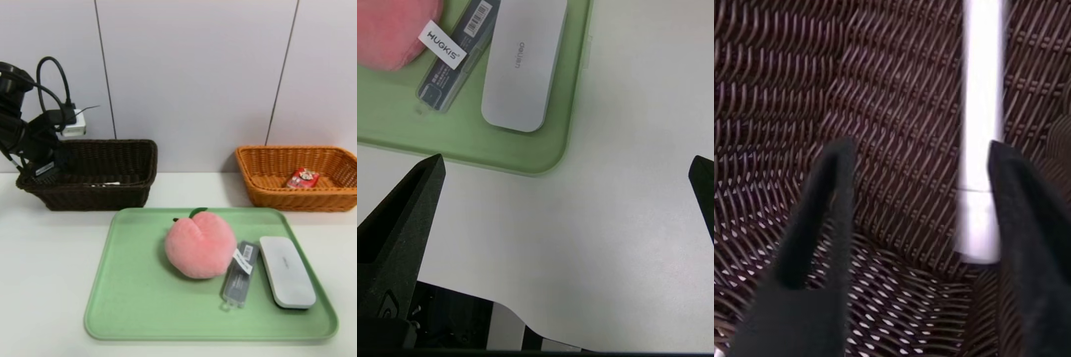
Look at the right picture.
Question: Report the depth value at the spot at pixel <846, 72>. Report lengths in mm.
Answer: Estimated at 260 mm.

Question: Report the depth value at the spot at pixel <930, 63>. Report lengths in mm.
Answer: Estimated at 238 mm.

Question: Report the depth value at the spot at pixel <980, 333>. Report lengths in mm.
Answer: Estimated at 193 mm.

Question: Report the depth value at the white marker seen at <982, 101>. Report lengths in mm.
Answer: Estimated at 218 mm.

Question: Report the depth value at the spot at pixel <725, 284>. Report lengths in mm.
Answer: Estimated at 220 mm.

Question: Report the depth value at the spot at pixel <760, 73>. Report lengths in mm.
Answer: Estimated at 226 mm.

